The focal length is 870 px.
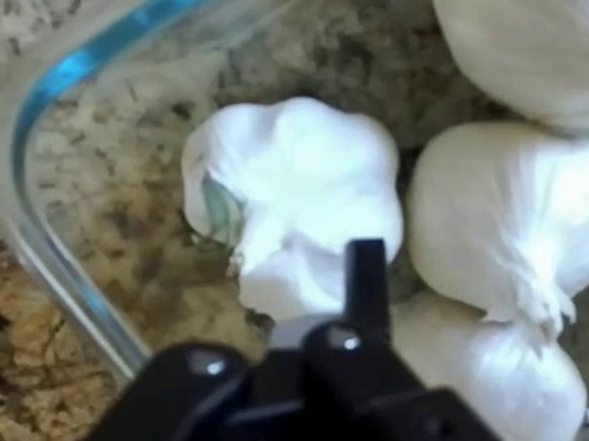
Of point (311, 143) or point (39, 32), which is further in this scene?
point (39, 32)

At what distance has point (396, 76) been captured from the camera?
20.8cm

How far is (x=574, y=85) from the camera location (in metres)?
0.163

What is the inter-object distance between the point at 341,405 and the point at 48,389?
0.166 m

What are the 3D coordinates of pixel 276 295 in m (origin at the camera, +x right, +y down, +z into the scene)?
(-0.003, 0.015, 0.177)

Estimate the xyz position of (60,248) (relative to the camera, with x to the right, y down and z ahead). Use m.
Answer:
(-0.061, 0.007, 0.234)

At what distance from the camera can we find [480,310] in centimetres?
19.5

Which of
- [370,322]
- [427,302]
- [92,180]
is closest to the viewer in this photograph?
[370,322]

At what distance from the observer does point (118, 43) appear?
21.2 cm

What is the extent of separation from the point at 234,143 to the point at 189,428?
85 millimetres

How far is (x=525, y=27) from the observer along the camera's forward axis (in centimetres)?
16.2

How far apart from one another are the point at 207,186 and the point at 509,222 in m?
0.063

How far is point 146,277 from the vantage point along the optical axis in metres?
0.235

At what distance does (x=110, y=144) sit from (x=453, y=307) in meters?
0.094

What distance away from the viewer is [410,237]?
0.201 metres

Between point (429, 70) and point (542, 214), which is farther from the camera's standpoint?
point (429, 70)

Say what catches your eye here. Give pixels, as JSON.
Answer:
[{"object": "clear glass bowl", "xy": [157, 17]}]

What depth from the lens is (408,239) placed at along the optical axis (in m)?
0.201
